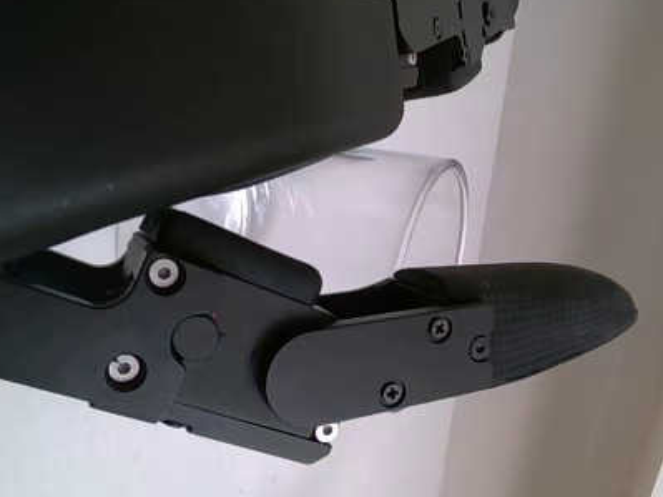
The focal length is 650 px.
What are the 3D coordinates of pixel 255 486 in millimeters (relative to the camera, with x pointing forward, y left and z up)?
(337, 40, -124)

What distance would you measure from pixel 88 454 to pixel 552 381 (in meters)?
0.475

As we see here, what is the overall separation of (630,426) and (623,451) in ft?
0.087

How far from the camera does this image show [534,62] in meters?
0.517

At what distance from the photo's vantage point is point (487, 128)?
20.31 inches

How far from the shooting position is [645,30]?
473mm

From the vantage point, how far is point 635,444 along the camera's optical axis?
55.7cm

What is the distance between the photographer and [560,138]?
1.718ft

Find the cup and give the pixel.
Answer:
[361,195]

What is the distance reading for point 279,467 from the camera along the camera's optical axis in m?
0.358

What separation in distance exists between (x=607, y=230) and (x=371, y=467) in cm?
26.8

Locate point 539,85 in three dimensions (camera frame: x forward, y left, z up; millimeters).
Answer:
(521, -166, 130)

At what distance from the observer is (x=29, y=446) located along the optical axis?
0.195 m

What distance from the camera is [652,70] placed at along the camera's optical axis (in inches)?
18.79

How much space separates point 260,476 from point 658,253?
0.361 m
